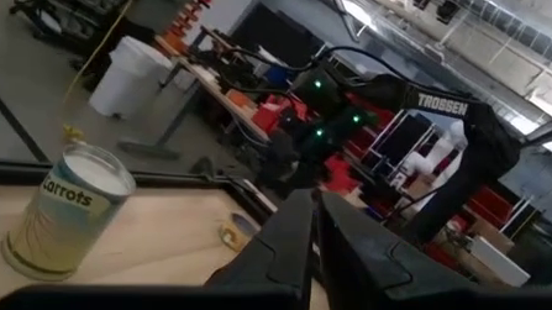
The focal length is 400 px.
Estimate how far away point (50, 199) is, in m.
0.319
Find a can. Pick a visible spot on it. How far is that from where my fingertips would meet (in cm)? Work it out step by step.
Where the fingertips would meet: at (320, 212), depth ≈ 11.0 cm
Can: at (87, 188), depth ≈ 31.9 cm
Ahead = object depth − fingertip depth = 31.9 − 11.0 = 20.9 cm
Right of the fingertips ≈ -16.7 cm
Down from the fingertips ≈ 1.8 cm
Distance = √(ahead² + right² + down²) = √(20.9² + (-16.7)² + 1.8²) = 26.8 cm
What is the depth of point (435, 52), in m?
4.582
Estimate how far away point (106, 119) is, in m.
3.306
